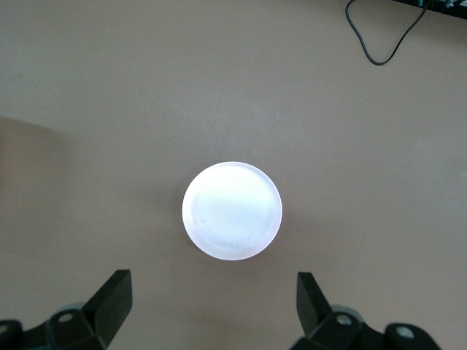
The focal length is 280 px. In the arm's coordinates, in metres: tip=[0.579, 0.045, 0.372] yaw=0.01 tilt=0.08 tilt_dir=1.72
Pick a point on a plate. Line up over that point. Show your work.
Plate: pixel (232, 204)
Where the gripper would land: (230, 199)
Gap right in the image ≈ 0.005 m
Gap up in the image ≈ -0.009 m
Image right, in the arm's axes = (cos(yaw), sin(yaw)) = (cos(0.01), sin(0.01)) = (1.000, 0.010)
Image up, in the arm's axes = (-sin(yaw), cos(yaw)) = (-0.010, 1.000)
Move = gap right × image right + gap up × image up = 0.005 × (1.000, 0.010) + (-0.009) × (-0.010, 1.000) = (0.005, -0.009) m
Target = tip + move = (0.579, 0.045) + (0.005, -0.009) = (0.584, 0.036) m
Length of the move = √(0.005² + (-0.009)²) = 0.010 m
Lined up before the move (within 0.02 m)? 0.010 < 0.02, so yes
